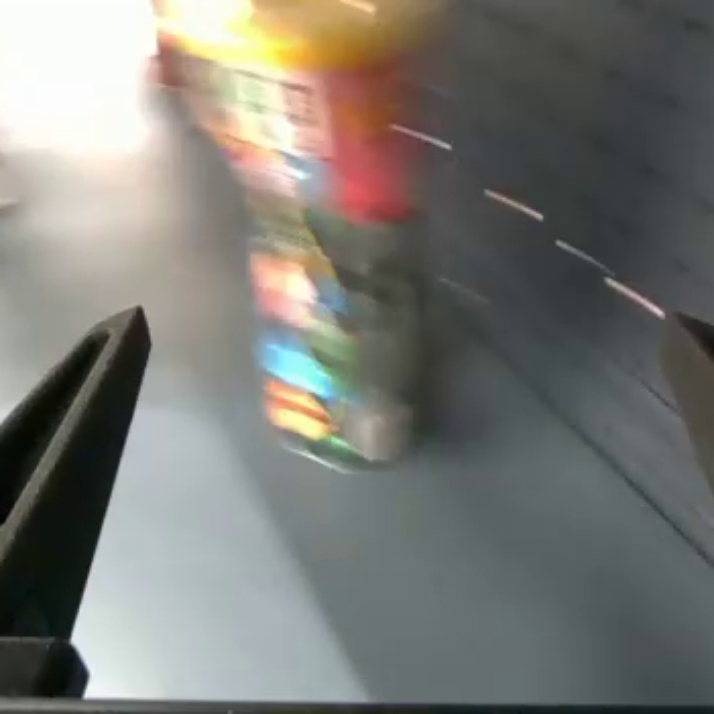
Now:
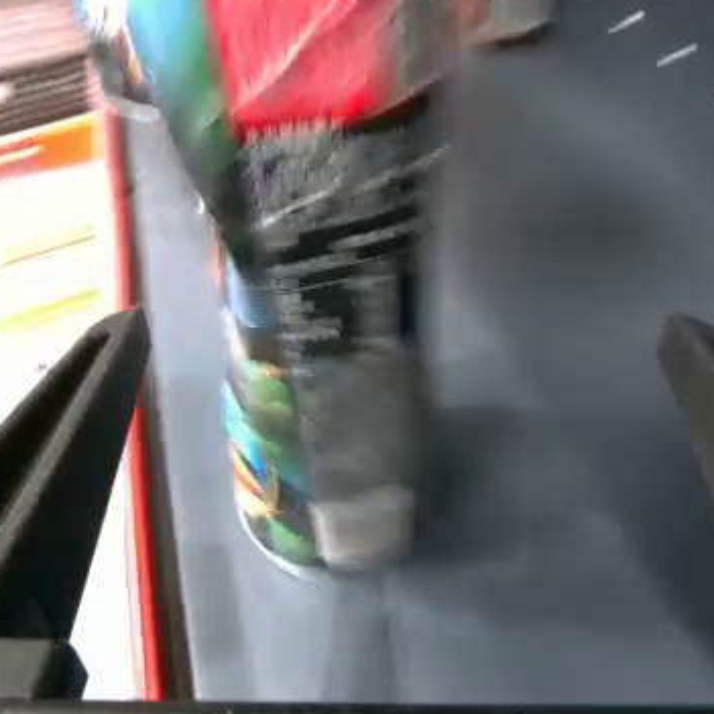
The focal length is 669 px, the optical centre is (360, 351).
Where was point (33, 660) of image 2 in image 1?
on the gripper
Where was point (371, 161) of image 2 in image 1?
moved
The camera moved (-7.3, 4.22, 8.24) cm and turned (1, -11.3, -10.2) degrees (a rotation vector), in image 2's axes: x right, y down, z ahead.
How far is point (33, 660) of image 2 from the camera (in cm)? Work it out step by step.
Match in image 1: it moves with the camera, so can't triangulate
Estimated depth ≈ 6.1 cm
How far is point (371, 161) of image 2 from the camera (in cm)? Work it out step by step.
Match in image 1: it moved, so can't triangulate
Estimated depth ≈ 10.5 cm
